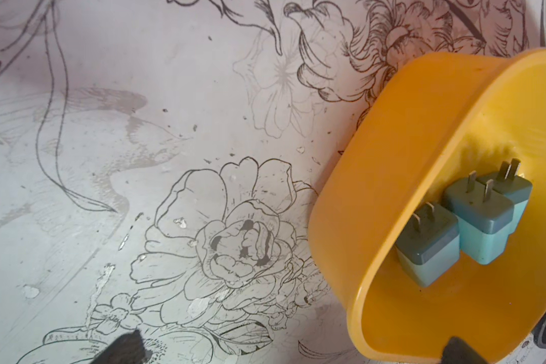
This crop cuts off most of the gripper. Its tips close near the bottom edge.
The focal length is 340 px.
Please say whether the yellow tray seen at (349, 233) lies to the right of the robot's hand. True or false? true
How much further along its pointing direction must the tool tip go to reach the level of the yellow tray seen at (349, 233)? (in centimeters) 6.8 cm in the pointing direction.
